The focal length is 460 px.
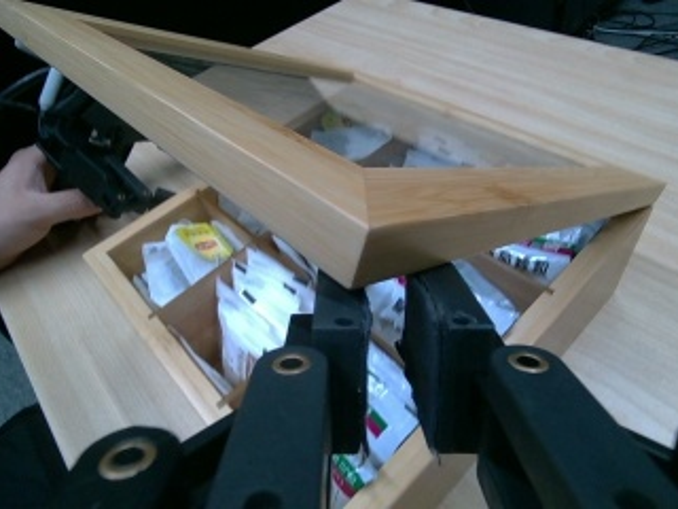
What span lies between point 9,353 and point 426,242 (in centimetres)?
133.2

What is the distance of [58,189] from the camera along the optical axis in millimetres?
381

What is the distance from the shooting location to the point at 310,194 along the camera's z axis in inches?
3.31

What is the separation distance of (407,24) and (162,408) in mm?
533

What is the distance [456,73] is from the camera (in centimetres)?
48.9

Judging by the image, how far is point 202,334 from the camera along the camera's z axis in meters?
0.260

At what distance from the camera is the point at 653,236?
0.309 m

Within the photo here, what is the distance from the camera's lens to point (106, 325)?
1.103 ft

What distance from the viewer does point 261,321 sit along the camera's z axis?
0.754 ft

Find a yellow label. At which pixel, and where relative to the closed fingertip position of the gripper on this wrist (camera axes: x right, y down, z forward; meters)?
(198, 242), offset (-0.097, -0.014, 0.172)

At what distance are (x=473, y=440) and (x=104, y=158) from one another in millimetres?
360

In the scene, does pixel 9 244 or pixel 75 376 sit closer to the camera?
pixel 75 376

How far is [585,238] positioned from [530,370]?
186mm

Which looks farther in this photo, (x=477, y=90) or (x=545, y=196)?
(x=477, y=90)

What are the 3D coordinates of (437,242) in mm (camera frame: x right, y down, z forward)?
(20, -2, 91)

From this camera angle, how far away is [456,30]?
0.554 m

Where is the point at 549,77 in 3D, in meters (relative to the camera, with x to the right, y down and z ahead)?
(0.211, -0.177, 0.456)

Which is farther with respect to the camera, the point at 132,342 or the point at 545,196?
the point at 132,342
